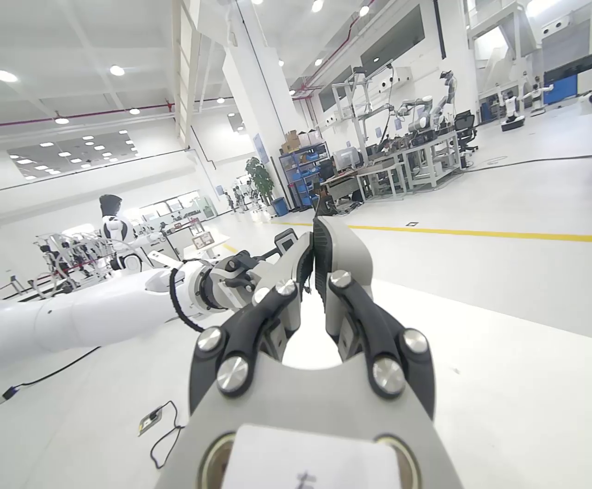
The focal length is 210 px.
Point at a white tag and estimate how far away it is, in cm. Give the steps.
Position in the image: (268, 457)
Opposite edges: (230, 456), (396, 456)
Apparent size = 396 - 230 = 166 px
True size ~ 3.7 cm
Distance = focal length * true size / apparent size = 210 * 3.7 / 166 = 4.7 cm
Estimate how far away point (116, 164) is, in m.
5.769
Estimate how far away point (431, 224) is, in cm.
245.2
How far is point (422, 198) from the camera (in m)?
3.335
